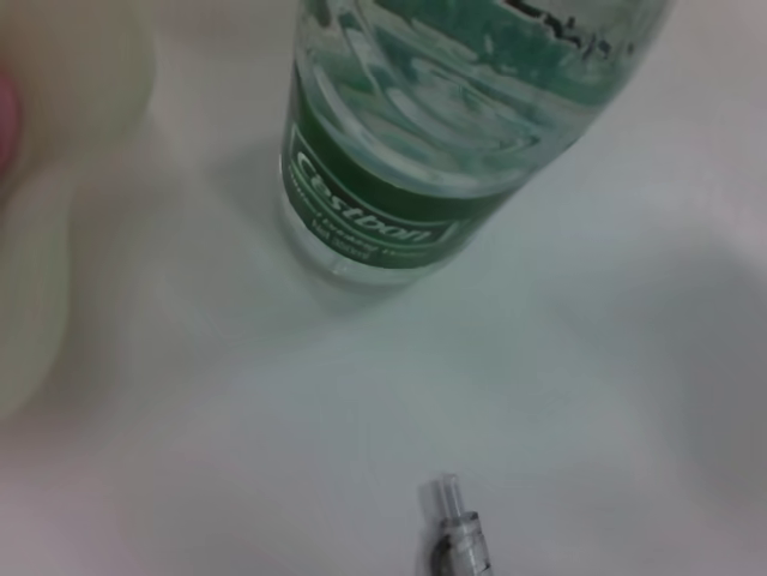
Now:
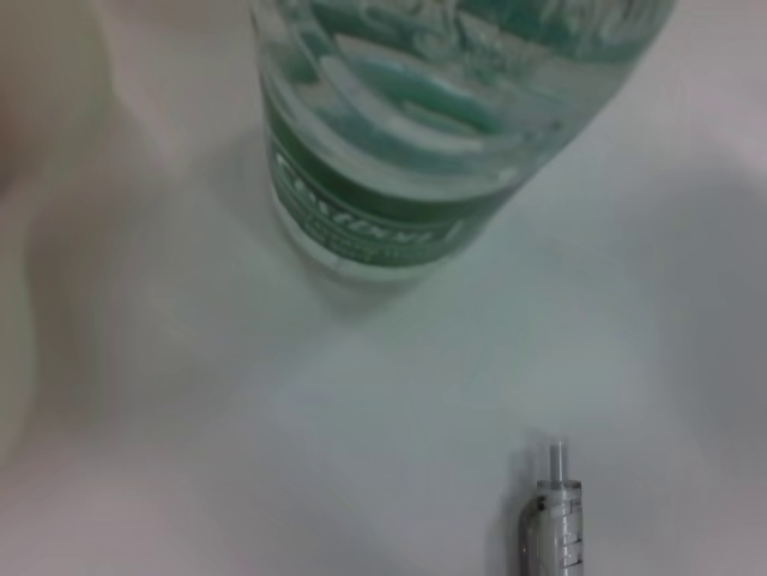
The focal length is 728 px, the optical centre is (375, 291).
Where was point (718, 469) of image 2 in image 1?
[663, 479]
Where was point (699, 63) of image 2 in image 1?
[662, 118]
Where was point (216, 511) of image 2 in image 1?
[203, 486]
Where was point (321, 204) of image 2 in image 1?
[335, 199]
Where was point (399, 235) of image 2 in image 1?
[400, 232]
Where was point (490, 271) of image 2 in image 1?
[469, 285]
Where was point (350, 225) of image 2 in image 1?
[358, 220]
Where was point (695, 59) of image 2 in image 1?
[659, 115]
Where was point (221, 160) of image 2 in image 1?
[232, 164]
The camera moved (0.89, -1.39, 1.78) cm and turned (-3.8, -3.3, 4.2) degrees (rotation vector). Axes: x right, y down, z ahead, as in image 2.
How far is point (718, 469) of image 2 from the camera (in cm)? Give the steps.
In image 1: (663, 479)
Lens distortion: small
Without the rotation = (663, 479) rotated by (3.8, 3.3, -4.2) degrees = (720, 409)
Disparity in y = 409 − 469 = -60 px
Pixels from centre = 409 − 291 = 118 px
Depth = (focal length × move down − pixels from centre × move ahead) ÷ disparity = (728 × (-1.39) − 118 × 1.78) ÷ (-60) = (-1011.92 − 210.04) ÷ (-60) = -1221.96 ÷ (-60) = 20.4 cm
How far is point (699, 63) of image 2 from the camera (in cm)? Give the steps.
In image 1: (662, 118)
Lens distortion: small
Without the rotation = (662, 118) rotated by (3.8, 3.3, -4.2) degrees = (702, 38)
Disparity in y = 38 − 63 = -25 px
Pixels from centre = 38 − 291 = -253 px
Depth = (focal length × move down − pixels from centre × move ahead) ÷ disparity = (728 × (-1.39) − (-253) × 1.78) ÷ (-25) = (-1011.92 − (-450.34)) ÷ (-25) = -561.58 ÷ (-25) = 22.5 cm
